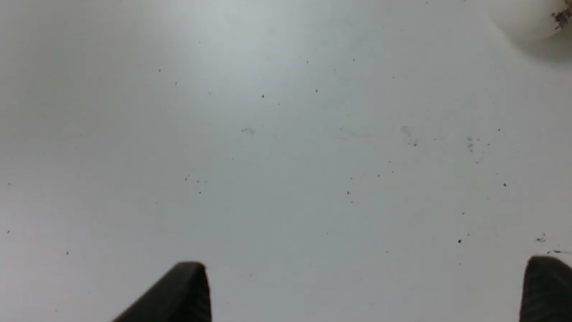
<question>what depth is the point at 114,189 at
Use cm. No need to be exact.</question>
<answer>That's 36cm.</answer>
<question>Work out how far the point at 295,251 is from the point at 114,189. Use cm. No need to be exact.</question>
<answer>Best guess: 10cm.</answer>
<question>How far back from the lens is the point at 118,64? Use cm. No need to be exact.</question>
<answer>About 36cm.</answer>
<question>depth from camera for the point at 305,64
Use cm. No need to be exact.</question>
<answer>33cm, roughly.</answer>
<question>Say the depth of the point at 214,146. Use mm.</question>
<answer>344mm from the camera.</answer>
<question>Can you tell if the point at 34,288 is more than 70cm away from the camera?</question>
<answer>no</answer>
